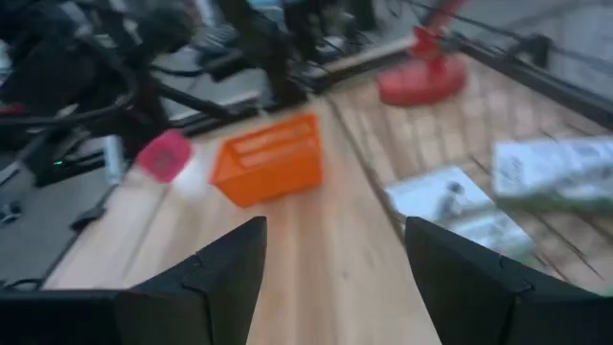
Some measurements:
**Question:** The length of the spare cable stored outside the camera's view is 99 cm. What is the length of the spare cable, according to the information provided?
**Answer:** The spare cable is 99 cm long.

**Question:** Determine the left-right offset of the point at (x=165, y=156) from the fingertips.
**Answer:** Left by 13.1 centimetres.

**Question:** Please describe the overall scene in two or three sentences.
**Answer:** Two dark gripper fingers extend into the foreground above a light wooden surface, on which stand an orange open container and a small pink and white object. To the right, a red object with a rounded base and some flat, pale items rest on a slatted surface. Dark equipment and cables are visible in the blurred background.

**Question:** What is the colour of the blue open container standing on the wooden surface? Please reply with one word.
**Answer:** Orange.

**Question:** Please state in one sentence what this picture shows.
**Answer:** The picture shows a blurry view past two dark gripper fingers towards a light wooden surface that holds an orange container and several other items.

